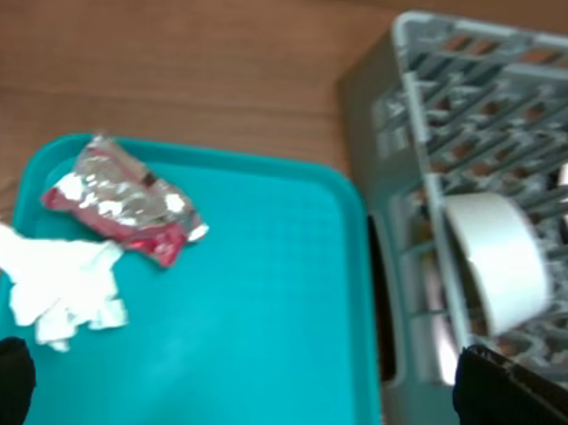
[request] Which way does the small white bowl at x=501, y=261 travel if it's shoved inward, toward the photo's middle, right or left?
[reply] left
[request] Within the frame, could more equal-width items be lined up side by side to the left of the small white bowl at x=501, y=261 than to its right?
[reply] yes
